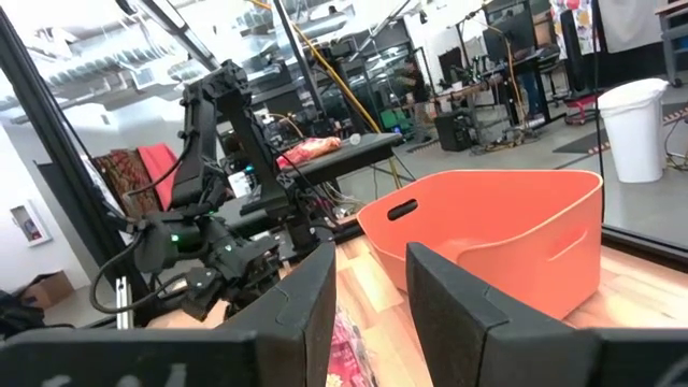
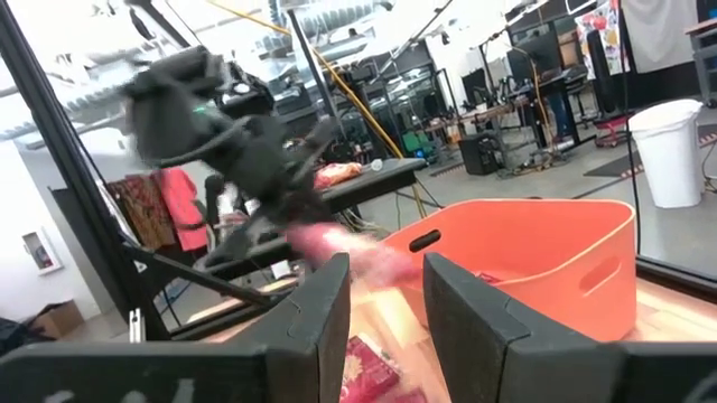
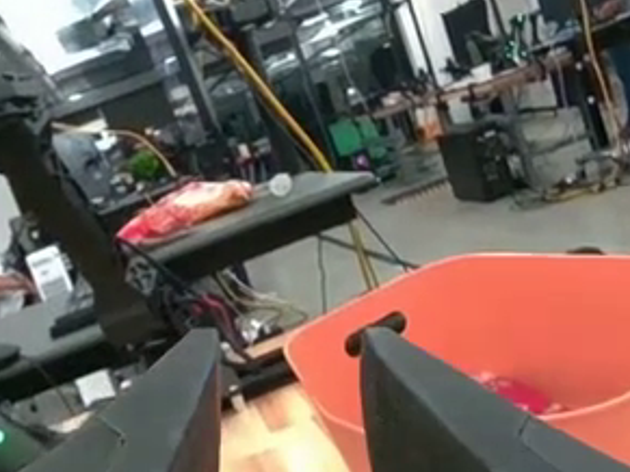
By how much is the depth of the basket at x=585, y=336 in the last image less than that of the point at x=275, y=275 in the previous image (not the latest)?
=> 0.408 m
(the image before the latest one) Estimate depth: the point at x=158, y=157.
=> approx. 0.317 m
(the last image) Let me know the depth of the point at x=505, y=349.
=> approx. 0.571 m
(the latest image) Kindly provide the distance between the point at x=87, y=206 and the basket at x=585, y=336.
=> approx. 0.445 m
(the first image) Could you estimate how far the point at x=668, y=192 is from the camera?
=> approx. 2.047 m
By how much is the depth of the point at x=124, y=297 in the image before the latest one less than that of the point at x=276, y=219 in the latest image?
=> 0.380 m
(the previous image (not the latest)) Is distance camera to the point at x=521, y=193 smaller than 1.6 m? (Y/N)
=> N
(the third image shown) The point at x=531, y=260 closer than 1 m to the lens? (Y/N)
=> Y
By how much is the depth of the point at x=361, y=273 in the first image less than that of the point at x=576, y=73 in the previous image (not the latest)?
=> 3.167 m
